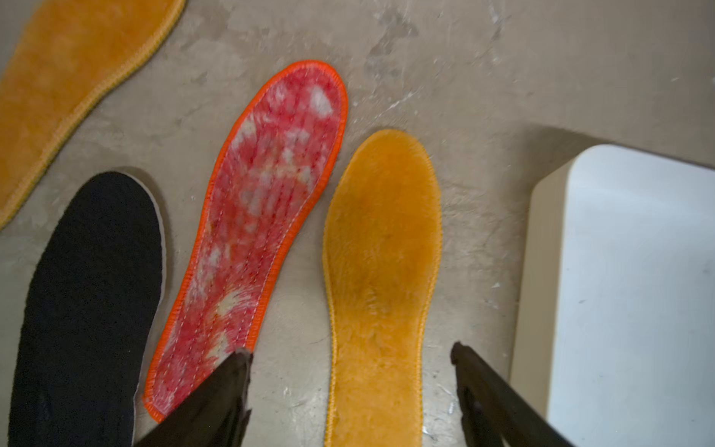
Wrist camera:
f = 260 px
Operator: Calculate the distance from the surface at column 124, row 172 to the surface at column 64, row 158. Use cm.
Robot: 4 cm
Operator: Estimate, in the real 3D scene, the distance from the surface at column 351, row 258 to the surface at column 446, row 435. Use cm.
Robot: 12 cm
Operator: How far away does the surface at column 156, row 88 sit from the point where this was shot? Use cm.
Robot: 18 cm
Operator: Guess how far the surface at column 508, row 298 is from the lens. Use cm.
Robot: 18 cm
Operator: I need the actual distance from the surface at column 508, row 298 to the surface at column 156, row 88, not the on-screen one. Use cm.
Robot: 29 cm
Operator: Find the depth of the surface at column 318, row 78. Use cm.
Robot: 18 cm
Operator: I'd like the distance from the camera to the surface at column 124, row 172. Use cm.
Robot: 17 cm
